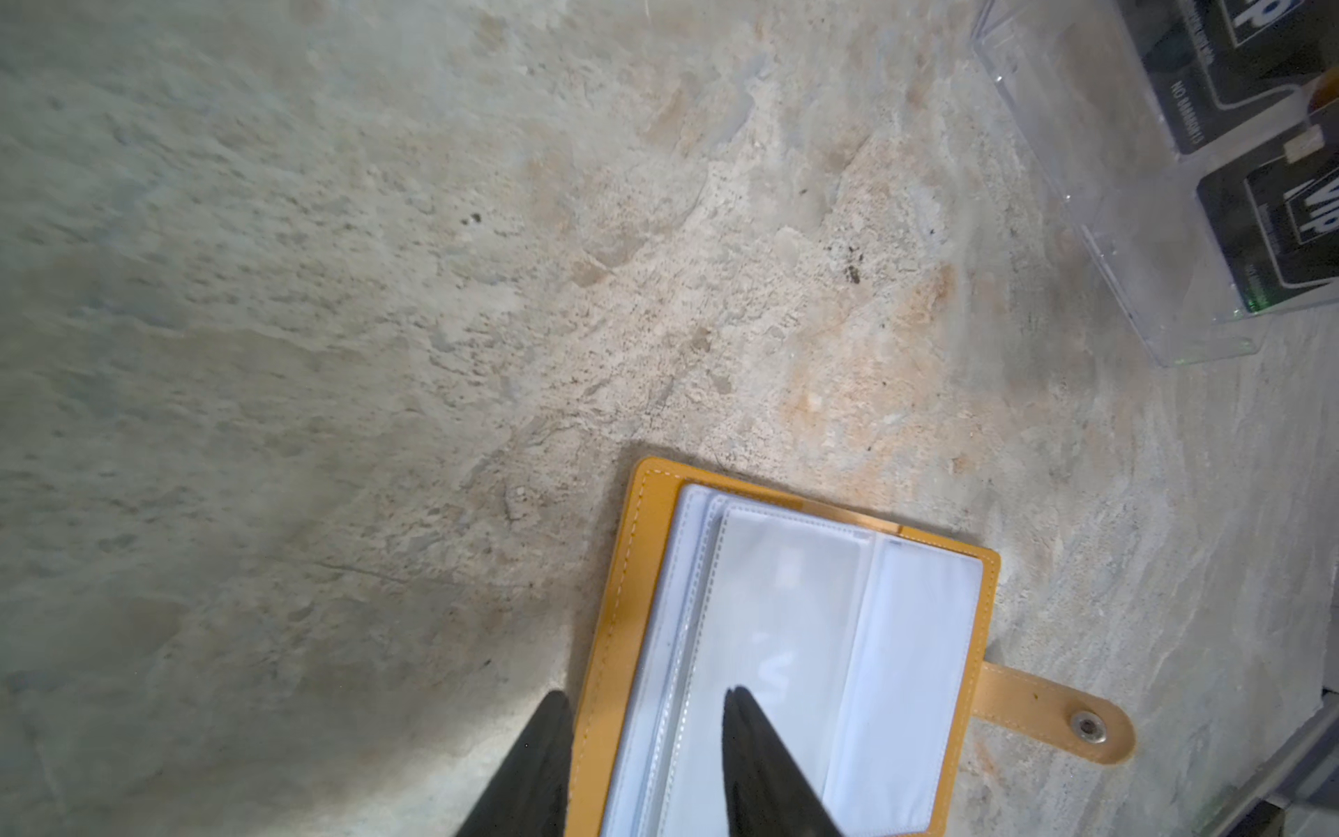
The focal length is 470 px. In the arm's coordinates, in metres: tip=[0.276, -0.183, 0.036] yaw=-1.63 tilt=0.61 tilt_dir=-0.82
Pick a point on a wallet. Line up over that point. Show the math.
Wallet: at (769, 591)
Where the gripper would land: (611, 655)
Offset right in the picture ≈ 0.048 m
Offset up in the picture ≈ 0.009 m
Picture right, in the arm's axes = (cos(yaw), sin(yaw)) = (cos(-1.63), sin(-1.63)) = (-0.059, -0.998)
Picture up, in the arm's axes = (-sin(yaw), cos(yaw)) = (0.998, -0.059)
Move = offset right × picture right + offset up × picture up = 0.048 × (-0.059, -0.998) + 0.009 × (0.998, -0.059) = (0.006, -0.048) m
Goal = tip + move = (0.276, -0.183) + (0.006, -0.048) = (0.282, -0.231) m
Length of the move = √(0.006² + (-0.048)²) = 0.048 m
Lined up already (within 0.02 m)? 0.048 ≥ 0.02, so no
